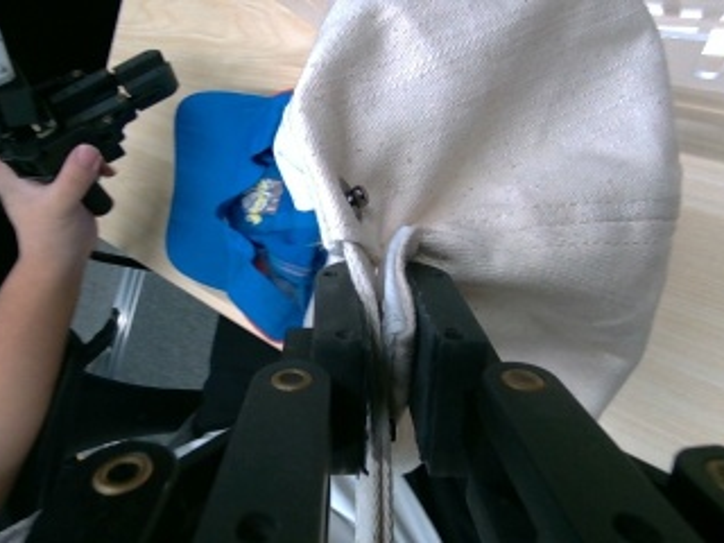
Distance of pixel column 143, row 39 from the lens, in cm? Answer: Close to 48.8 centimetres.
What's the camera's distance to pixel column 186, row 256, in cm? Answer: Maybe 43.0 centimetres.
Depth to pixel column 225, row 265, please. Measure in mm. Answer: Somewhere near 405 millimetres.
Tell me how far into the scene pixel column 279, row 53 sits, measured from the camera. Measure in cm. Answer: I'd estimate 40.1 centimetres.
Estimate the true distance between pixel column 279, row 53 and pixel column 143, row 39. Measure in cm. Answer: Best guess: 18.7 centimetres.
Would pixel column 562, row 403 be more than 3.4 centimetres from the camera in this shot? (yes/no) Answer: Yes.
